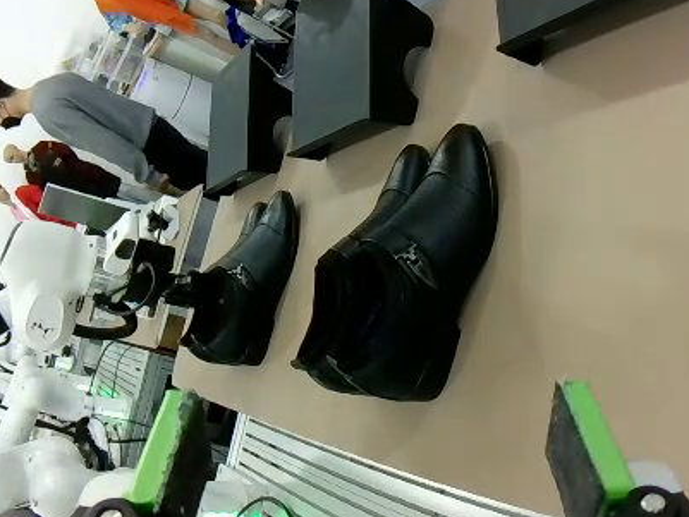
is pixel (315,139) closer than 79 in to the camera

yes

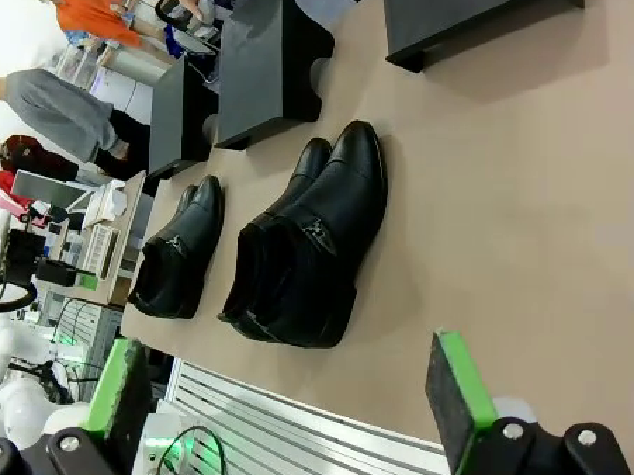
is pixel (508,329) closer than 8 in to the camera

no

